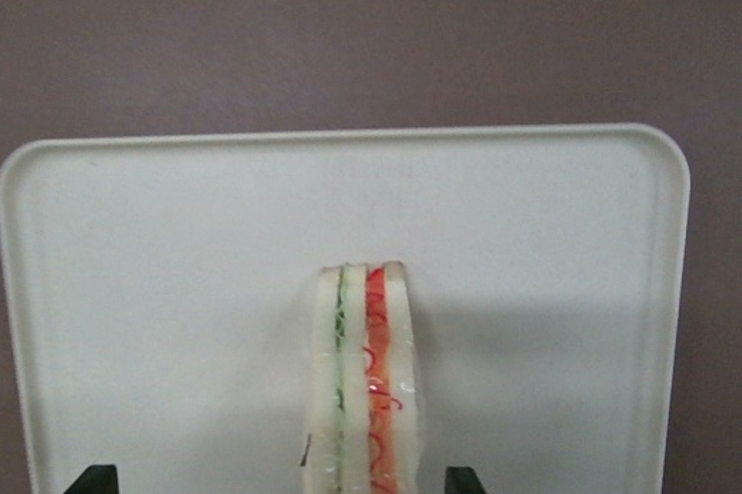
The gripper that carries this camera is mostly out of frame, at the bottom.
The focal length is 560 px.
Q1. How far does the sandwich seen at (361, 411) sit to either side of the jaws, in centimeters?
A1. right 2.8 centimeters

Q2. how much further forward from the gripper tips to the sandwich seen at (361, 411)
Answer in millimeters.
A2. approx. 91 millimeters

